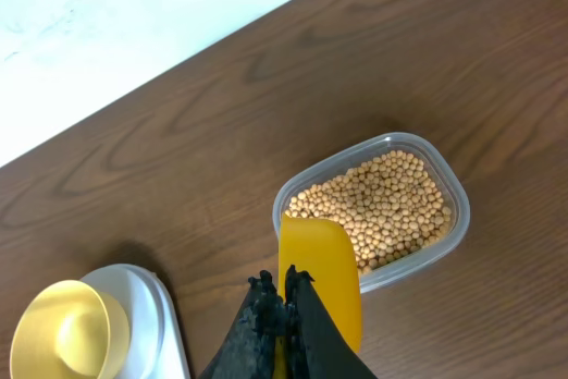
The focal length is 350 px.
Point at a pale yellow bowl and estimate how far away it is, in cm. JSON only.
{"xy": [70, 345], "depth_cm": 37.3}
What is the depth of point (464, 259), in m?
0.335
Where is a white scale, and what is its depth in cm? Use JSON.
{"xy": [157, 361], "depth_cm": 36.3}
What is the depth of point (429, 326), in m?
0.325
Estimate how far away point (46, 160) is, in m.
0.551
